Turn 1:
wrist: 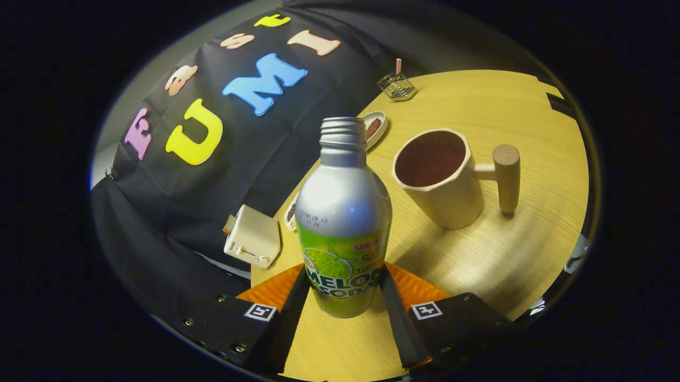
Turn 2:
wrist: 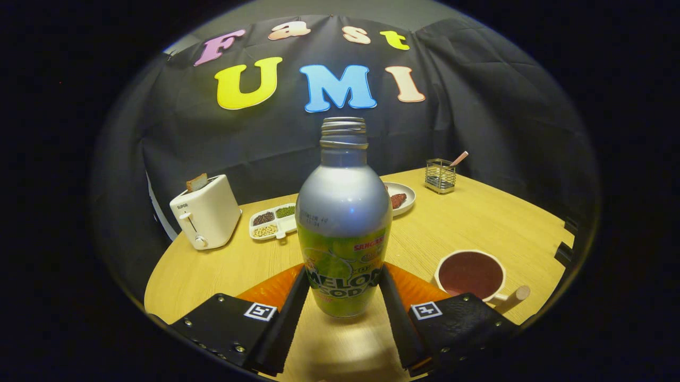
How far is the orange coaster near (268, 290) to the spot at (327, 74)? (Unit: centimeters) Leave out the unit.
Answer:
80.1
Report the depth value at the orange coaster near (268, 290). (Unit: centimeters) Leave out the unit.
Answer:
9.2
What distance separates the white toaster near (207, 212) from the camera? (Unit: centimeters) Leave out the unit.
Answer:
30.2
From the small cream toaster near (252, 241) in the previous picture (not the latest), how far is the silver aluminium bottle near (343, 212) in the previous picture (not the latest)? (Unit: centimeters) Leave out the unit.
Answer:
42.7
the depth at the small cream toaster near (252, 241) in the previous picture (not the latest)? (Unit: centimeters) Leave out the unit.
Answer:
40.7
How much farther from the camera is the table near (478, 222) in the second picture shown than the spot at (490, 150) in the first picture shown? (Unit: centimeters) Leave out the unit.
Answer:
10.9
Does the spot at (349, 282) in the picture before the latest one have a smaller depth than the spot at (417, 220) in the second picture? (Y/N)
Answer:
Y
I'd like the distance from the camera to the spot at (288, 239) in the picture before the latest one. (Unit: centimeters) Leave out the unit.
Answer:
47.7
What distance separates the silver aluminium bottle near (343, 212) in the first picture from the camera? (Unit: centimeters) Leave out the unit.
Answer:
8.4
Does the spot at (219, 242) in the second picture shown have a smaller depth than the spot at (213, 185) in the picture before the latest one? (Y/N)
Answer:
Y
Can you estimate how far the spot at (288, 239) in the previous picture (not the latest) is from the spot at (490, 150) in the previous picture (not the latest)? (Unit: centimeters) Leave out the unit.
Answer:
53.0
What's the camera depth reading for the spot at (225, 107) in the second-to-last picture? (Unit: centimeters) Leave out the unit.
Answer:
49.1
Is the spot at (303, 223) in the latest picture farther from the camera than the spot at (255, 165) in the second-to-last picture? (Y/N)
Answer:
N
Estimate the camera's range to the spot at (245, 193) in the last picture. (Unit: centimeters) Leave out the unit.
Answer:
61.3
